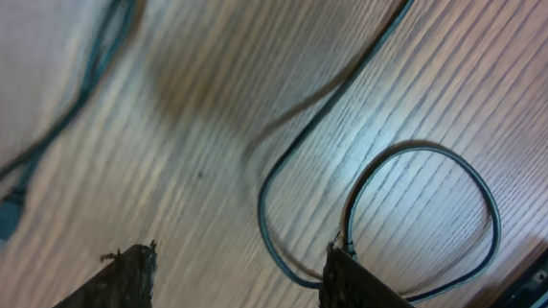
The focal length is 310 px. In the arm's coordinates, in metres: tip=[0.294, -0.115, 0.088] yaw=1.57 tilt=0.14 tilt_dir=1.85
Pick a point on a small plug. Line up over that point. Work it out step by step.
Small plug: pixel (1, 222)
Spot straight below the gripper: (221, 144)
Error right in the picture: about -0.137 m
Error up in the picture: about -0.046 m
Picture right, in the arm's axes = (cos(yaw), sin(yaw)) = (cos(1.57), sin(1.57)) = (0.001, 1.000)
Picture up, in the arm's axes = (-sin(yaw), cos(yaw)) = (-1.000, 0.001)
Move = error right * picture right + error up * picture up = -0.137 * (0.001, 1.000) + (-0.046) * (-1.000, 0.001) = (0.046, -0.137) m
New position = tip + move = (0.294, -0.115) + (0.046, -0.137) = (0.340, -0.252) m
Length of the move = sqrt(0.046^2 + (-0.137)^2) = 0.145 m
Lined up to begin with (within 0.02 m)? 0.145 >= 0.02, so no
